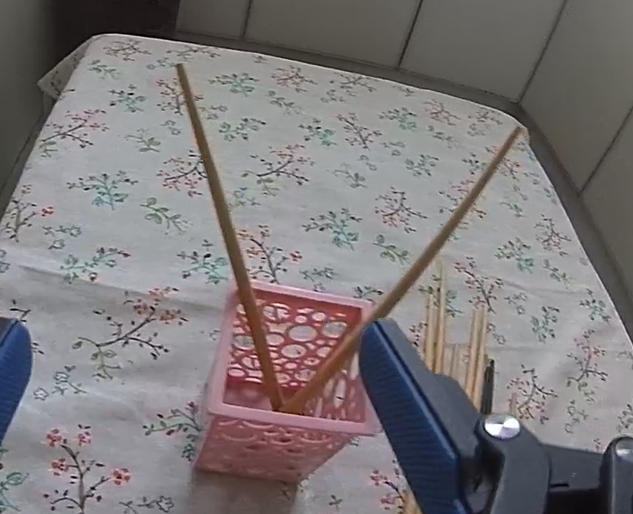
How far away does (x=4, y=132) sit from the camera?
0.640 metres

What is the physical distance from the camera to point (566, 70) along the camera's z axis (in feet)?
3.563

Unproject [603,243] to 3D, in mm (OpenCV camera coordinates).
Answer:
(629, -8, 962)

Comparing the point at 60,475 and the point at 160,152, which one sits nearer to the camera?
the point at 60,475

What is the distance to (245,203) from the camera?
42.2 centimetres

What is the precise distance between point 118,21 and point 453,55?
78.2 centimetres

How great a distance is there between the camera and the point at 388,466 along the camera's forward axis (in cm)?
31.3

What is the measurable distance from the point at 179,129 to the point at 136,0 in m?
0.439

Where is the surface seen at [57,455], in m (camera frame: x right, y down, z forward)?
(-0.140, 0.119, 0.246)

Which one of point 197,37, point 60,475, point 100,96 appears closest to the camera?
point 60,475

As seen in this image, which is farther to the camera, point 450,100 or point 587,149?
point 587,149

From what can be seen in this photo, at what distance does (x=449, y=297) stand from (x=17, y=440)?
0.345 meters

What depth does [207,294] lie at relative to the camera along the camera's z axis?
35.3cm

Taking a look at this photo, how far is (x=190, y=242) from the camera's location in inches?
14.88

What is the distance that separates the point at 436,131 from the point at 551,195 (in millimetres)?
169

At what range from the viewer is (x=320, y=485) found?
0.954 feet

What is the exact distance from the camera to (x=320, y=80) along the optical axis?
584mm

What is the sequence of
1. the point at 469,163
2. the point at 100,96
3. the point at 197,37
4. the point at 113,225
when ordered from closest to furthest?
1. the point at 113,225
2. the point at 100,96
3. the point at 469,163
4. the point at 197,37

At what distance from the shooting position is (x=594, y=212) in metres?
0.995

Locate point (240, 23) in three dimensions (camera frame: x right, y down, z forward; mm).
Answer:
(-148, -497, 986)

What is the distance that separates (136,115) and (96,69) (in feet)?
0.298

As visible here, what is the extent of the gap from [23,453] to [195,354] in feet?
0.424

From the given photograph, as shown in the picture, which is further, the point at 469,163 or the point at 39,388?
the point at 469,163
